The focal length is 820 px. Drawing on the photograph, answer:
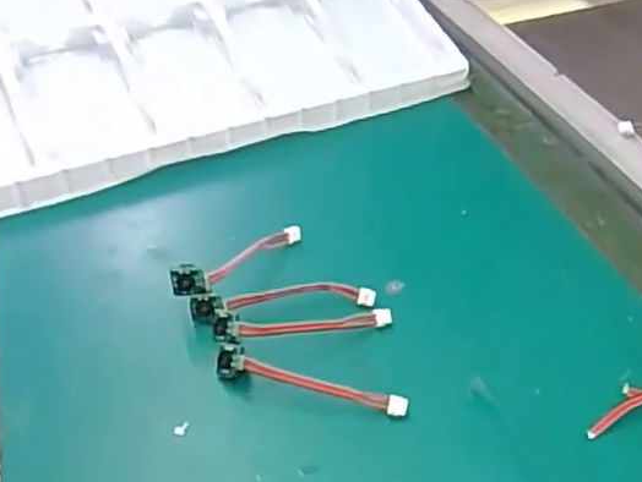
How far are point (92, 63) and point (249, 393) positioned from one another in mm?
312

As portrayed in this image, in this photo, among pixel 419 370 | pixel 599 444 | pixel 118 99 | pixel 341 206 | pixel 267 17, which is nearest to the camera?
pixel 599 444

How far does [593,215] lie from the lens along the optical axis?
47.2cm

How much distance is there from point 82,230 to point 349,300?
169 millimetres

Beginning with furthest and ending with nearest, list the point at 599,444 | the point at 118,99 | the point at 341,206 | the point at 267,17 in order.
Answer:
the point at 267,17 > the point at 118,99 > the point at 341,206 > the point at 599,444

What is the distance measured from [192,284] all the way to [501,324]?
0.494 feet

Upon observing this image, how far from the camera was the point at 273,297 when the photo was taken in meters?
0.414

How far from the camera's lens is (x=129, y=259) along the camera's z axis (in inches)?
17.94

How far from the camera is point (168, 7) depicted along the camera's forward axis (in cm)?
61.8

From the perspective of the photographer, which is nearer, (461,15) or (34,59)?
(34,59)

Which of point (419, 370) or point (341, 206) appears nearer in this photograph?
point (419, 370)

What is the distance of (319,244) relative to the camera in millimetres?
460

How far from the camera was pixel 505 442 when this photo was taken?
1.145ft

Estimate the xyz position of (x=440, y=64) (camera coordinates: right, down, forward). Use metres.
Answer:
(0.086, -0.128, 0.587)

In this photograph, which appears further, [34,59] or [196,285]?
[34,59]

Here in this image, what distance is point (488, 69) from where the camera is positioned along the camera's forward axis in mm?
607

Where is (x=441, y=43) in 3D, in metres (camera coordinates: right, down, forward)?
(0.090, -0.148, 0.607)

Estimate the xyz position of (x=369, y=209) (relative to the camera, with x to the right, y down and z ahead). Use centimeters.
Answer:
(2.9, -1.9, 48.9)

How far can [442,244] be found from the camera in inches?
17.88

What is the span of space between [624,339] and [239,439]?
18.5 centimetres

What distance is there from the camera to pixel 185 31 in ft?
2.017

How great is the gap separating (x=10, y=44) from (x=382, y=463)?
421mm

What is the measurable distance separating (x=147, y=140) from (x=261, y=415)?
0.765 ft
